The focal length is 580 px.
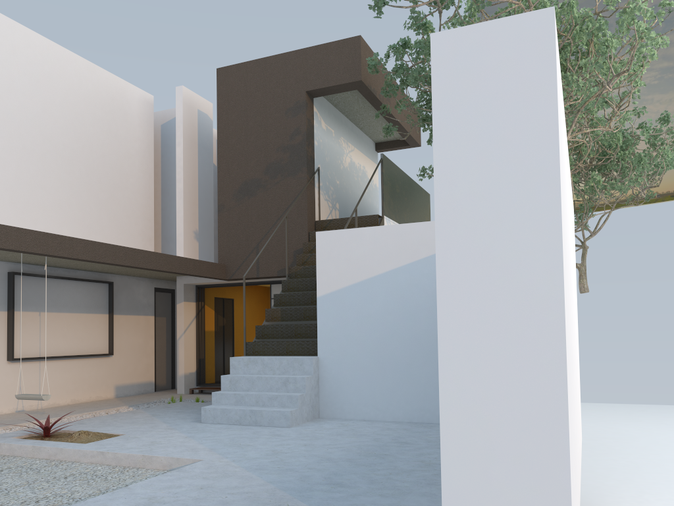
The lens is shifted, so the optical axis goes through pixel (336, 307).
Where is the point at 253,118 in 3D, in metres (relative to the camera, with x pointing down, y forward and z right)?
(-3.24, 9.98, -1.43)

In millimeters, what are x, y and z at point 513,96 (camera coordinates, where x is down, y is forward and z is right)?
(-828, 2279, 690)

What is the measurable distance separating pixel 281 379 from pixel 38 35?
269 inches

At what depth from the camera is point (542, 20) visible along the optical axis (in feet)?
7.37

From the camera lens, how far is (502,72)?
2.30m

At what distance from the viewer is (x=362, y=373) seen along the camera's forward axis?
6.77m

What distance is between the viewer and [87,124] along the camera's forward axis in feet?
32.4

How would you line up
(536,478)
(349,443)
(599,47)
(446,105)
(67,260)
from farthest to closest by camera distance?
(67,260) → (599,47) → (349,443) → (446,105) → (536,478)

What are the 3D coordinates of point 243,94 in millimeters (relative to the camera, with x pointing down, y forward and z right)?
(-3698, 10079, -1627)

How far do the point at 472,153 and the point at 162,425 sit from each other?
17.3 feet

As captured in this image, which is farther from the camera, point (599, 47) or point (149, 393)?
point (149, 393)

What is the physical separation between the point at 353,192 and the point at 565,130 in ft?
27.5

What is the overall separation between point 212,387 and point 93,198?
3.92 meters

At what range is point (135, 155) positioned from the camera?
10919mm

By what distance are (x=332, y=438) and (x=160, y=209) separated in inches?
322

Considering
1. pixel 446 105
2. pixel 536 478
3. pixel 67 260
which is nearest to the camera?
pixel 536 478

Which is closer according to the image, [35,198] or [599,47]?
[599,47]

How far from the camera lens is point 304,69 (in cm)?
962

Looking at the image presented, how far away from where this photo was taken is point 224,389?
7.08m

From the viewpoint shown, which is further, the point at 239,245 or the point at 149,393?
the point at 149,393

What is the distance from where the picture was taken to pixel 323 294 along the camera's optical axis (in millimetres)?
7000

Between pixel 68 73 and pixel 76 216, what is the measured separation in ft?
7.67

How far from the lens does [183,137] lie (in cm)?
1096
